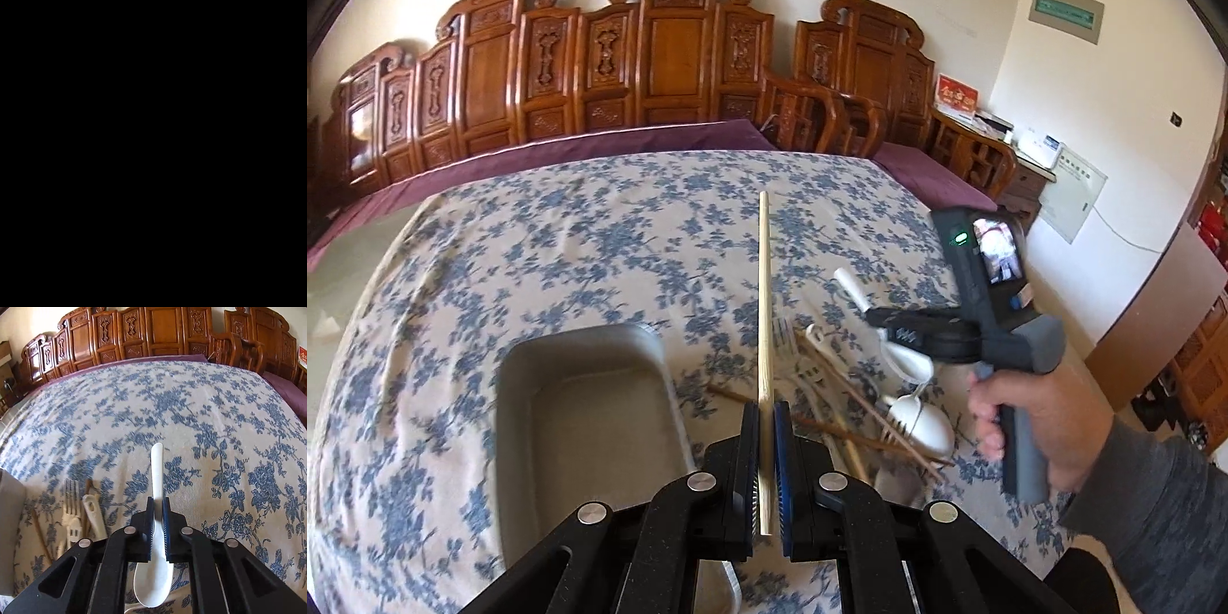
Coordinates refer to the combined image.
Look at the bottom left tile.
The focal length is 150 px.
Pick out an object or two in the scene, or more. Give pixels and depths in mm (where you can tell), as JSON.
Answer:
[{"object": "white spoon", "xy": [156, 472]}, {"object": "white slotted handle", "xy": [91, 509], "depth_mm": 133}, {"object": "blue floral cloth", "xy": [182, 413], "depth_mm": 221}]

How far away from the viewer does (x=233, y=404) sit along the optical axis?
23.2cm

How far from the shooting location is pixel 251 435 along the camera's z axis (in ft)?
0.593

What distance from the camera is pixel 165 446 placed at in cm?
18.2

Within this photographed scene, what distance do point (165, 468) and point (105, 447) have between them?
0.089 m

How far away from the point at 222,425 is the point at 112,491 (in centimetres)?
17.7

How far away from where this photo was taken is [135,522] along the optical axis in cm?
8.7

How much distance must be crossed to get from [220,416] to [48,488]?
0.925ft

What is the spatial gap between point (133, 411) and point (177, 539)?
214 mm

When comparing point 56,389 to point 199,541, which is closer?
point 199,541

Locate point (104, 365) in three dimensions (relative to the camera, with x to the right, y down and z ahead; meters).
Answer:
(-0.377, -0.733, 0.900)

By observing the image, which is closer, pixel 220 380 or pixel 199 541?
pixel 199 541

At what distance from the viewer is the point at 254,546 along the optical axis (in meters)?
0.097

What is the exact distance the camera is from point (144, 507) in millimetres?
138

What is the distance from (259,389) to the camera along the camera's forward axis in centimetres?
28.0

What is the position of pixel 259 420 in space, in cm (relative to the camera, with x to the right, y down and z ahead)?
(18.5, -7.2, 20.0)

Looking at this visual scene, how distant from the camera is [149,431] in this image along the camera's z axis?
0.202 meters

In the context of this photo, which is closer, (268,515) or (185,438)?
(268,515)
